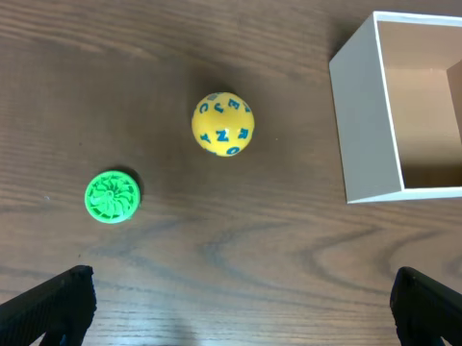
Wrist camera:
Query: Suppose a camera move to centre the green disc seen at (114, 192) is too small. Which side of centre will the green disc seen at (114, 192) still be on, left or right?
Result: left
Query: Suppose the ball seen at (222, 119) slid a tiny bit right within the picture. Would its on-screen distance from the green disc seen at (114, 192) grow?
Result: yes
